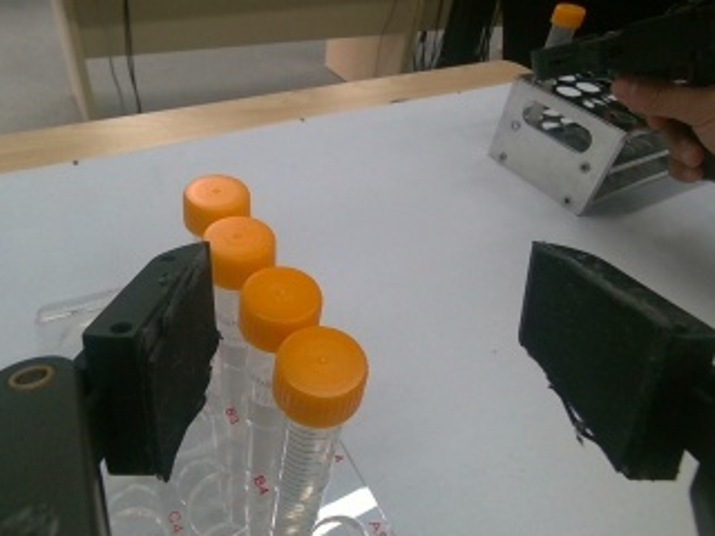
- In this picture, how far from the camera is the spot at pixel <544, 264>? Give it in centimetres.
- Close to 10.0 cm.
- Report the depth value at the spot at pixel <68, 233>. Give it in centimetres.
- That's 29.6 cm.
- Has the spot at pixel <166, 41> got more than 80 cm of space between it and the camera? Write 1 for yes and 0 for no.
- 1
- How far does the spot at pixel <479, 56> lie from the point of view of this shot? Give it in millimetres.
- About 1541 mm from the camera.
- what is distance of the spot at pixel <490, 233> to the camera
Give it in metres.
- It's 0.361 m away.
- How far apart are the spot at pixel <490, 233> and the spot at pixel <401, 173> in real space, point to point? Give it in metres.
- approx 0.092 m
